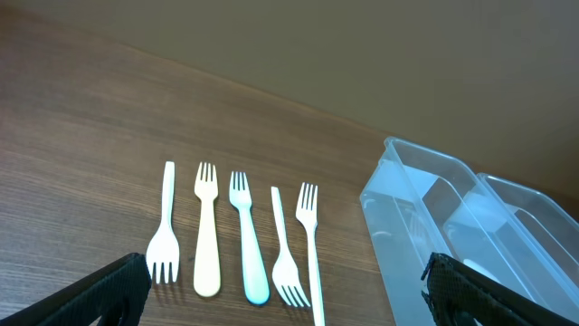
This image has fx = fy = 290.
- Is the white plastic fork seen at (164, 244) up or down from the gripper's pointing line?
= down
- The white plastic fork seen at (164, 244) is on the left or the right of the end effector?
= left
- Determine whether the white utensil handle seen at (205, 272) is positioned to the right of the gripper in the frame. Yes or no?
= no
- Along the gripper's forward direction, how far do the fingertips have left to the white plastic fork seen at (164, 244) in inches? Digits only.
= 5.1
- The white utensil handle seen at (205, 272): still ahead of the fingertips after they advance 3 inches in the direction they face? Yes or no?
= yes
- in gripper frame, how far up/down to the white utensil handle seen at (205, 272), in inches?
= down by 4.9
